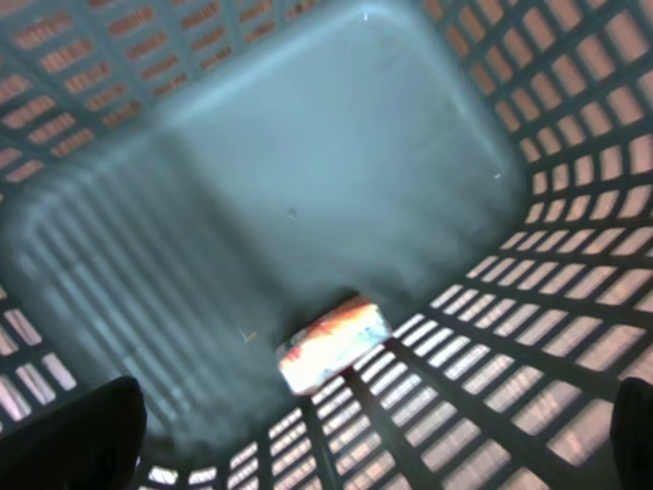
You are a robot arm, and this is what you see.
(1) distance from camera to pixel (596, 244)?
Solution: approximately 9.6 inches
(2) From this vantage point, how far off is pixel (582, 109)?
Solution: approximately 10.8 inches
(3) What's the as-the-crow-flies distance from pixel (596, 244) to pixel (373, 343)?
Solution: approximately 5.9 inches
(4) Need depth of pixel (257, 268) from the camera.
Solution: approximately 13.3 inches
